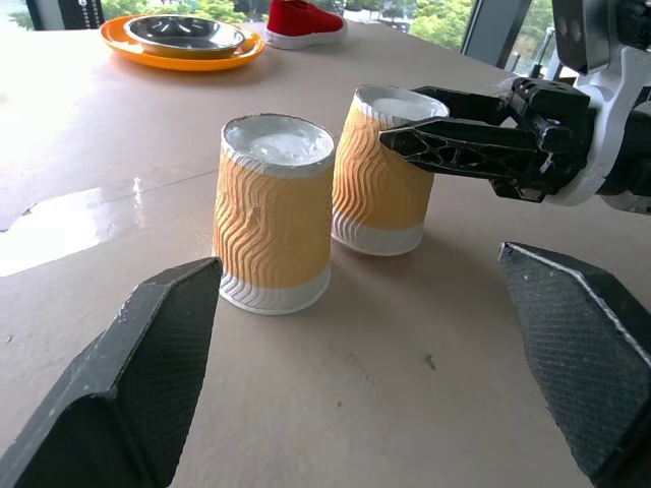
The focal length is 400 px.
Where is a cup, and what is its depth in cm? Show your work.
Position in the image: (380, 193)
Edge pixels: (366, 253), (401, 88)
Apparent span = √((401 − 366)² + (253 − 88)²) = 169 px
Real span ≈ 10.1 cm
Depth = focal length × real span / apparent span = 400 × 10.1 / 169 = 23.9 cm
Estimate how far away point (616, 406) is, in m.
0.062
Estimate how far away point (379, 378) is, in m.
0.197
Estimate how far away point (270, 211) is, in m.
0.182
